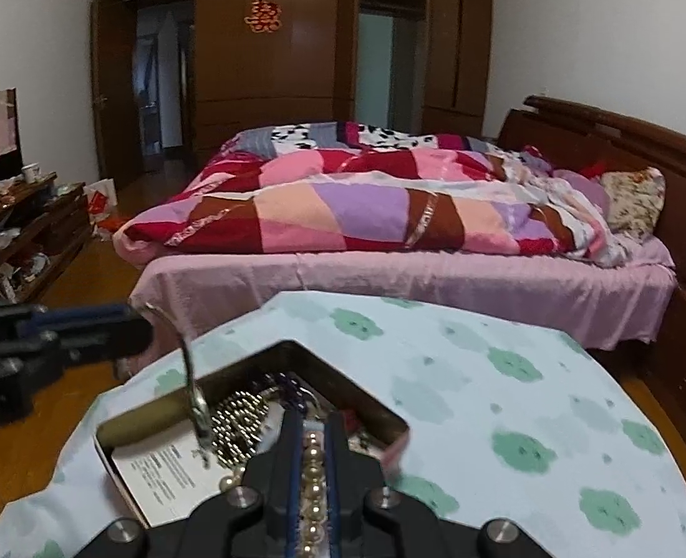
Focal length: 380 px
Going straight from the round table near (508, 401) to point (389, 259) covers 2.1 feet.
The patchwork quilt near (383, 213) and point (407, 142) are 4.2 feet apart.
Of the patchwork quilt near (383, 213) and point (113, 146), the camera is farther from point (113, 146).
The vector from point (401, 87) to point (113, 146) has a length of 9.0 feet.
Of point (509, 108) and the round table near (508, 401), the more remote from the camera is point (509, 108).
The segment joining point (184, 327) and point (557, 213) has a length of 4.1 feet.
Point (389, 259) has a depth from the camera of 3.1 feet.
